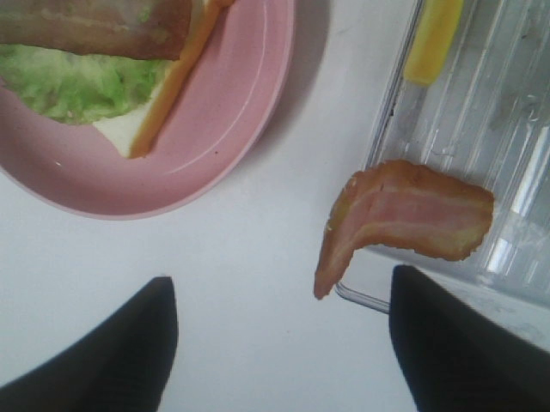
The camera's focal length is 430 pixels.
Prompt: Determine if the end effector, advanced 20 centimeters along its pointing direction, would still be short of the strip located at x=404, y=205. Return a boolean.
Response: false

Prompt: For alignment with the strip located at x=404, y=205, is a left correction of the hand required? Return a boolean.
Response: false

